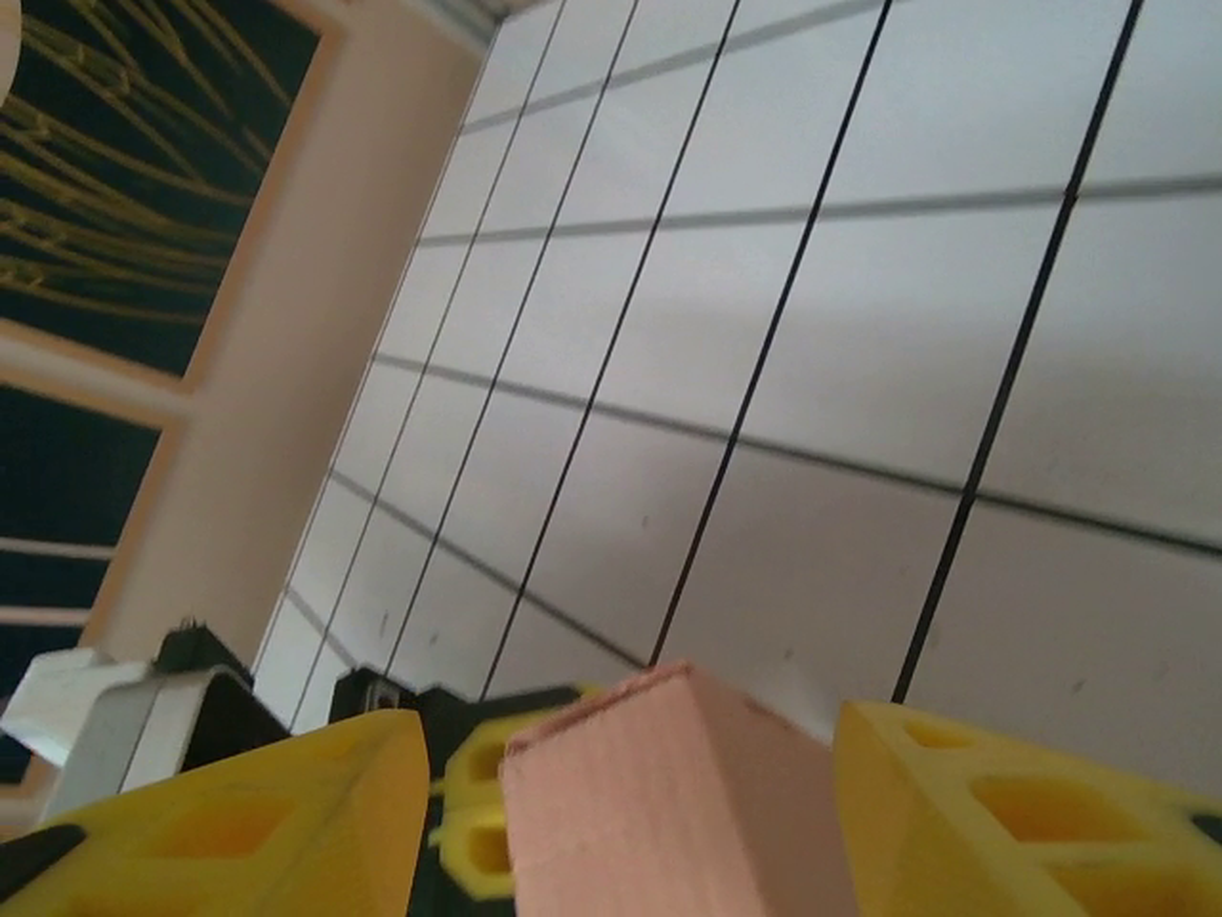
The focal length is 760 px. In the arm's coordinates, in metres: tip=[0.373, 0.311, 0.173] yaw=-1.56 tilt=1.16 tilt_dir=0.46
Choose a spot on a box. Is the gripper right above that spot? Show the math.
Box: pixel (667, 803)
Where the gripper would land: (1066, 808)
Error right in the image ≈ -0.014 m
Error up in the image ≈ -0.005 m
Image right, in the arm's axes = (cos(yaw), sin(yaw)) = (cos(-1.56), sin(-1.56)) = (0.011, -1.000)
Image up, in the arm's axes = (-sin(yaw), cos(yaw)) = (1.000, 0.011)
Move = error right × image right + error up × image up = -0.014 × (0.011, -1.000) + (-0.005) × (1.000, 0.011) = (-0.005, 0.014) m
Goal = tip + move = (0.373, 0.311) + (-0.005, 0.014) = (0.368, 0.325) m
Length of the move = √((-0.005)² + 0.014²) = 0.015 m
Lined up (within 0.02 m)? 0.015 < 0.02, so yes
